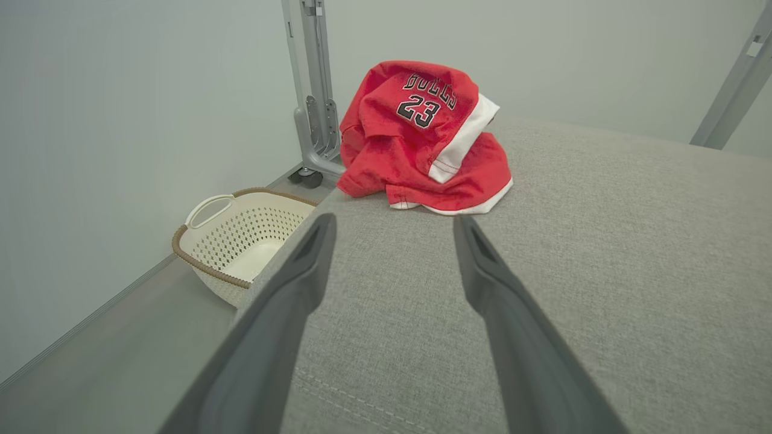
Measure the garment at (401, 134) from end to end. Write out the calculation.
Actual size ≈ 16.9 cm
Endpoints: (341, 127), (500, 146)
Size in the image = √((500 − 341)² + (146 − 127)²) = 160 px
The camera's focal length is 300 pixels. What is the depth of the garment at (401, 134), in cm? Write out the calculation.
Depth = focal length × actual size / size in the image = 300 × 16.9 / 160 = 31.7 cm
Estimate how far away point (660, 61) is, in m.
0.587
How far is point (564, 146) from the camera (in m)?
0.375
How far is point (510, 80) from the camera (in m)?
0.727
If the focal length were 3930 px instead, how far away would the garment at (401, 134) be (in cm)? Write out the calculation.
Depth = focal length × actual size / size in the image = 3930 × 16.9 / 160 = 415.1 cm
